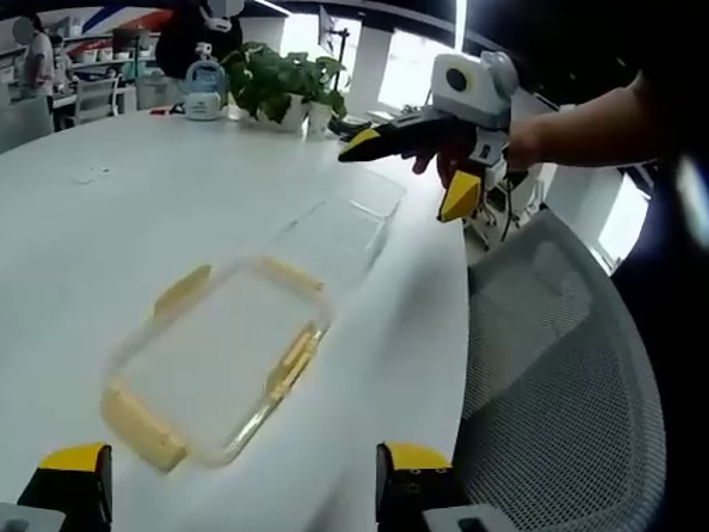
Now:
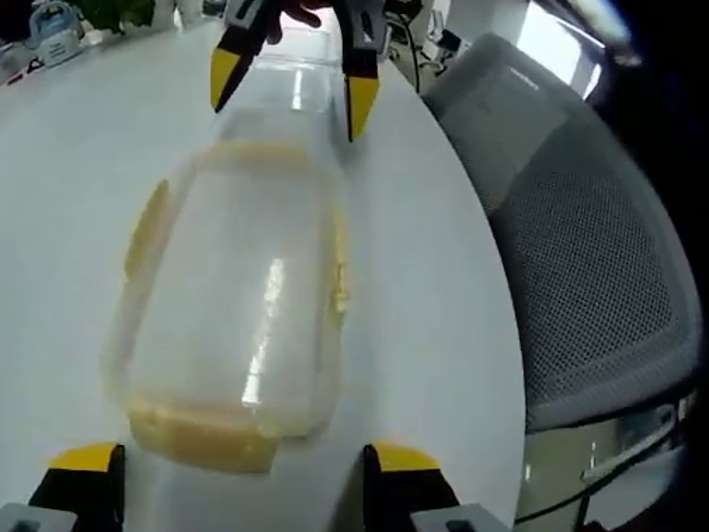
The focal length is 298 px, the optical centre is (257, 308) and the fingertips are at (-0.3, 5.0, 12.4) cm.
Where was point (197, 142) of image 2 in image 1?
[254, 247]
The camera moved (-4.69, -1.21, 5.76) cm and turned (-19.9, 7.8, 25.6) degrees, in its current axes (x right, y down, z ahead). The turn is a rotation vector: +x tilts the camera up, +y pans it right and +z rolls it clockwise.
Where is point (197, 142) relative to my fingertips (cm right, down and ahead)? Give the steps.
In image 1: (254, 247)
Lens distortion: too large to triangulate
Depth by eye ≈ 21.5 cm
Right of the camera ≈ -5.0 cm
Down from the camera ≈ -13.7 cm
From the fingertips = (right, down, depth) - fingertips = (-5.0, -13.7, 21.5) - (-0.3, 5.0, 12.4) = (-4.7, -18.7, 9.1) cm
Between the fingers? no
